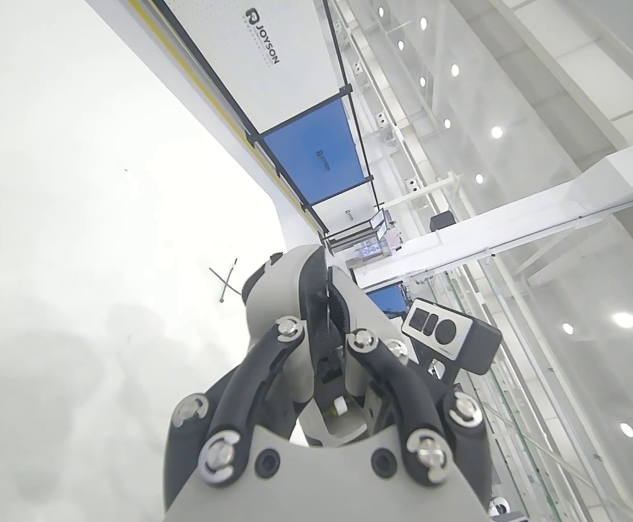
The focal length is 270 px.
Please compare point (253, 3) and point (593, 381) and say which is nearer to the camera. Reply in plain English.
I'd say point (253, 3).
Could you check if point (51, 241) is closer to the camera than 0.1 meters? Write 1 for yes and 0 for no.
0
Point (232, 485) vs point (391, 141): is the first one farther from the camera? Write 1 for yes and 0 for no.
0
Compared with point (224, 44), is point (374, 377) farther from the camera? Write 1 for yes and 0 for no.
0
How far is point (374, 377) from point (51, 241)? Reply in plain English.
They're about 0.25 meters apart.
Estimate the distance that separates point (593, 381) and point (224, 44). Reply in plain English.
The distance is about 4.52 meters.
